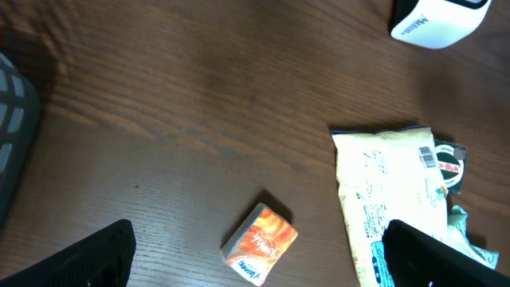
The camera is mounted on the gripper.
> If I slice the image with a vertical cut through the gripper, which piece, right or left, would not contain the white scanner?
Left
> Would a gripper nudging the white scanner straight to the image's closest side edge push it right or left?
Right
